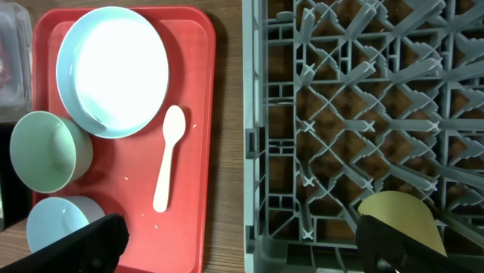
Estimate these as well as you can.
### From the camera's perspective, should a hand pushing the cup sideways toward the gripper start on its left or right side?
Left

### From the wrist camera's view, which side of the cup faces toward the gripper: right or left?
Right

